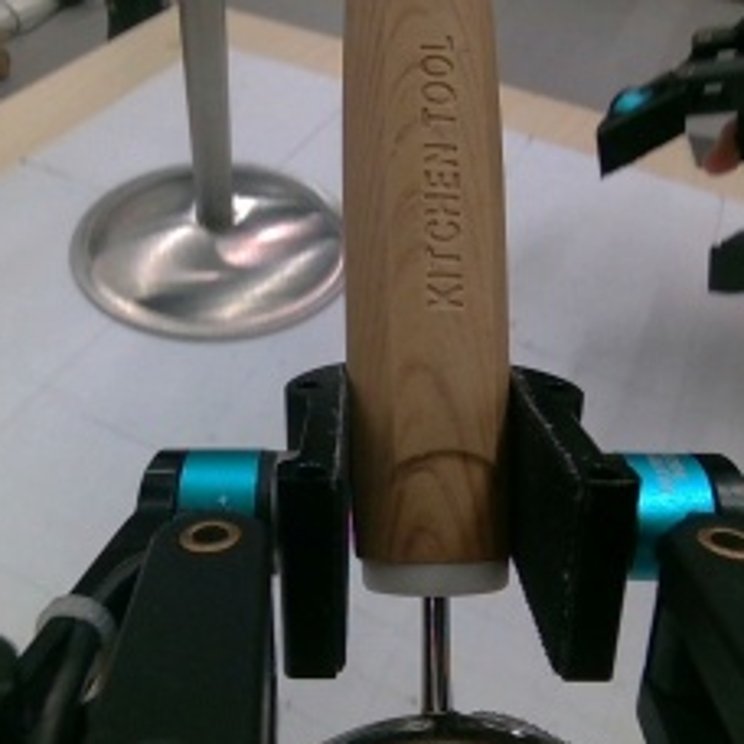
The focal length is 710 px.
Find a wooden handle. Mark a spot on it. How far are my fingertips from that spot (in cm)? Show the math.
Where the fingertips would meet: pixel (419, 438), depth ≈ 11.4 cm
Wooden handle: pixel (422, 122), depth ≈ 9.2 cm
Ahead = object depth - fingertip depth = 9.2 - 11.4 = -2.2 cm
Right of the fingertips ≈ -0.1 cm
Down from the fingertips ≈ -4.3 cm
Total distance = sqrt(ahead^2 + right^2 + down^2) = sqrt((-2.2)^2 + (-0.1)^2 + (-4.3)^2) = 4.8 cm
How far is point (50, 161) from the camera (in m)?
0.413
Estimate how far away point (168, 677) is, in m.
0.052
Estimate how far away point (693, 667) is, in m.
0.067
